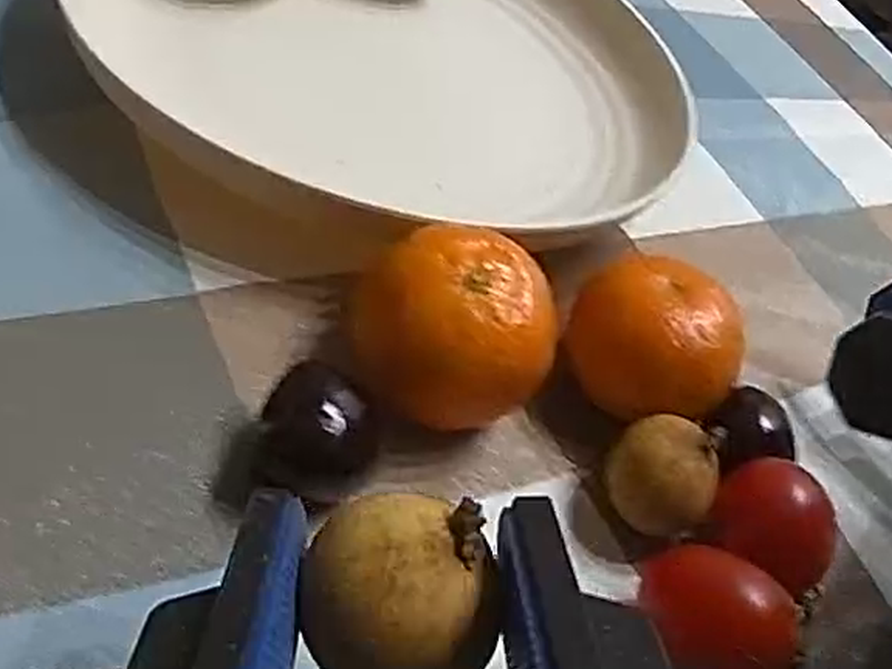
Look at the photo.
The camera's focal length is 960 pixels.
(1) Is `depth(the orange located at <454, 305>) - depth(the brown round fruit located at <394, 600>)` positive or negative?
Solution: positive
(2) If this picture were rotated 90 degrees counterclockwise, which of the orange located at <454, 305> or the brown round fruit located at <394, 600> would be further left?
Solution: the orange
